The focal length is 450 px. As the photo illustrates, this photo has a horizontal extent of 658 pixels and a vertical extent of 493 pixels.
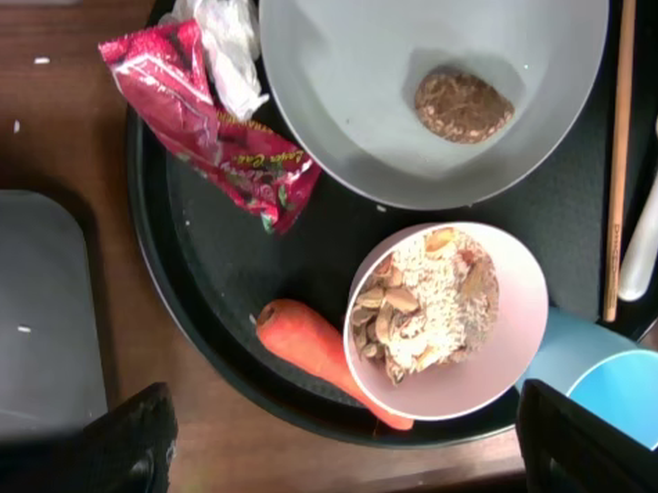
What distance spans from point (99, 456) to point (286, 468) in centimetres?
27.8

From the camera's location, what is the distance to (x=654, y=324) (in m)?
0.304

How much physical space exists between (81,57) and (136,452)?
218 mm

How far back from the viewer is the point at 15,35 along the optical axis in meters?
0.223

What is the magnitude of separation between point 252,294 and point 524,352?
16.6 cm

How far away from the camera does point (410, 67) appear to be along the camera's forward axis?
9.72 inches

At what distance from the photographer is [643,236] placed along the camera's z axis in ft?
0.958

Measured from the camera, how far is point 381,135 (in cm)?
25.6

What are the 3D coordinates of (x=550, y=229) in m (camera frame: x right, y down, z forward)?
(0.147, -0.012, 0.290)

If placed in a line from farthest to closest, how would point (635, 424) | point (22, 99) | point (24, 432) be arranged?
point (24, 432) → point (635, 424) → point (22, 99)

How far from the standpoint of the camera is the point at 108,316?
26.9cm

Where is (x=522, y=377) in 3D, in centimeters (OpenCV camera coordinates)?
(11.6, 7.8, 26.3)

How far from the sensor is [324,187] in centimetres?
26.2

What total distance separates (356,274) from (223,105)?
0.117 meters

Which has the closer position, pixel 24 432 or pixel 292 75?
pixel 292 75

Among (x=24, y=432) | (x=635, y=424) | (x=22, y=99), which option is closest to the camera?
(x=22, y=99)

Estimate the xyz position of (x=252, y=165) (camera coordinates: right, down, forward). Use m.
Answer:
(-0.039, -0.042, 0.236)

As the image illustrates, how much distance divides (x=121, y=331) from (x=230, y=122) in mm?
140

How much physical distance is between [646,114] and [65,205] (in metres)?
0.351

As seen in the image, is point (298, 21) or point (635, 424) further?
point (635, 424)

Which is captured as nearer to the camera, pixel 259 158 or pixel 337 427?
pixel 259 158

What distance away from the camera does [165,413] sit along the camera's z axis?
0.093 metres

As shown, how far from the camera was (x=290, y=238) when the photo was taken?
26.8 cm
